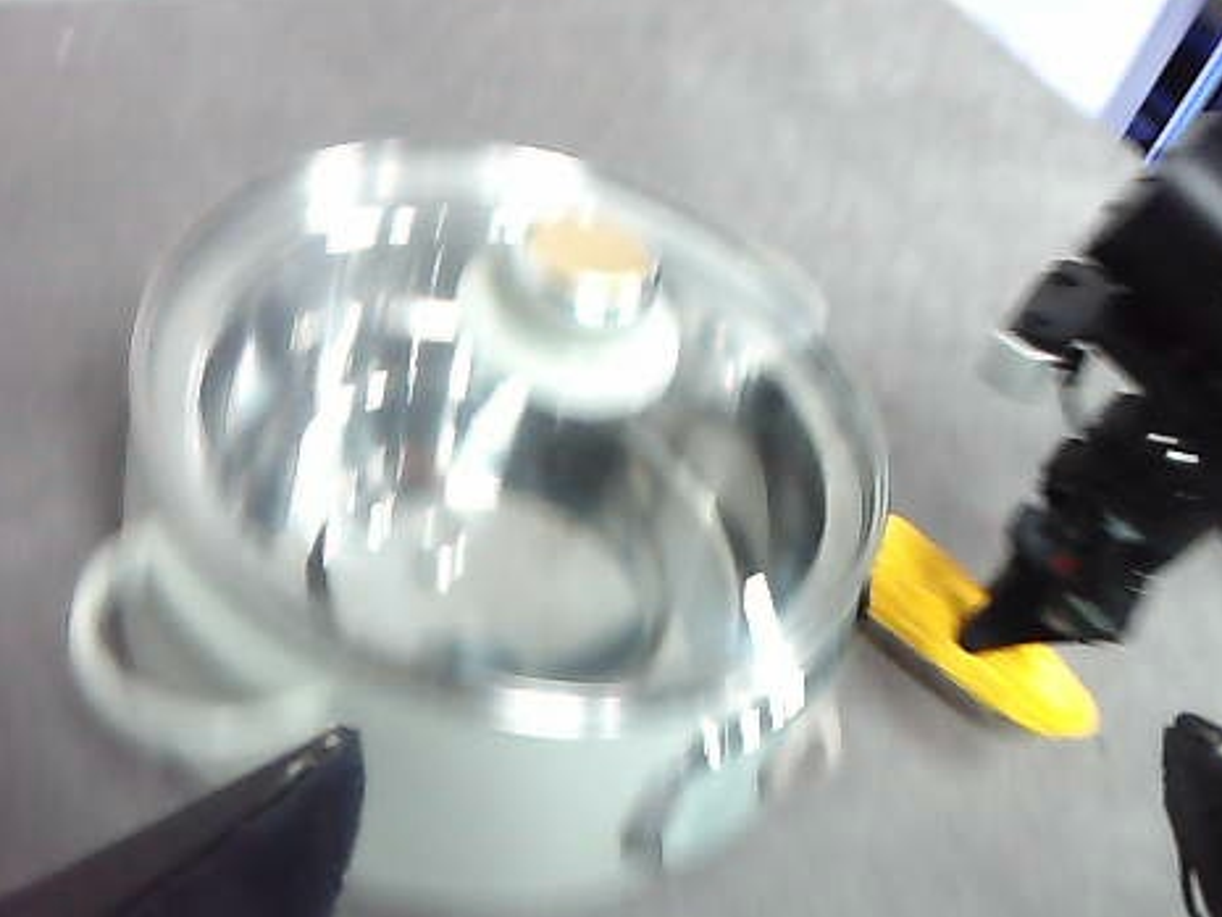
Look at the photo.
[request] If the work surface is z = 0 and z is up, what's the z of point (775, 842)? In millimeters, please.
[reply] Its height is 0 mm.
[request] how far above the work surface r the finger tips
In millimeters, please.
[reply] The tips are 297 mm up.
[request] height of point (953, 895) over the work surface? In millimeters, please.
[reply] It's 0 mm up.
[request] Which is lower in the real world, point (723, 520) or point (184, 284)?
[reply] Point (723, 520) is lower.
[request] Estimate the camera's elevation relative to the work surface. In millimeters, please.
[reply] The camera is at 406 mm.
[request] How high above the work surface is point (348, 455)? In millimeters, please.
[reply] Its height is 48 mm.
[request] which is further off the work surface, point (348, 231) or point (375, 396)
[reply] Point (348, 231) is higher.
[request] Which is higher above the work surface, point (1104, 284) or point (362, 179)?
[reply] It's point (1104, 284).
